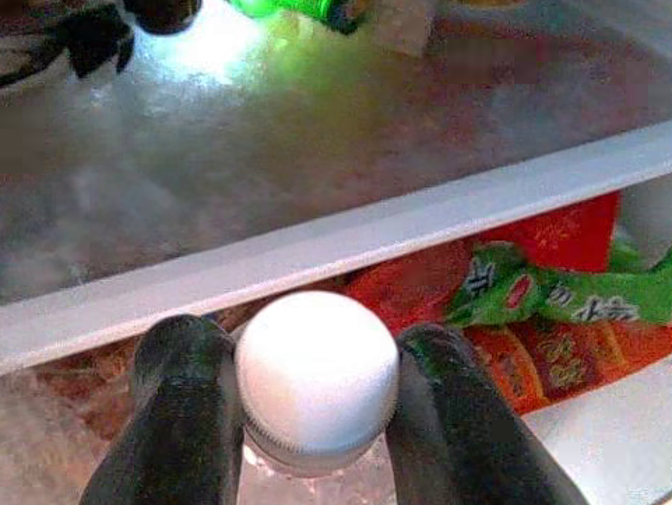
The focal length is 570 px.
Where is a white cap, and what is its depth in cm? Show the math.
Location: (316, 358)
Endpoints: (317, 291), (317, 469)
Size in the image = 469 − 291 = 178 px
True size ≈ 2.8 cm
Distance from the camera = focal length × true size / size in the image = 570 × 2.8 / 178 = 9.0 cm
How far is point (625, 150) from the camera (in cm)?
33.1
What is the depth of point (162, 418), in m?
0.069
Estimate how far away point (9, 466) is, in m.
0.186
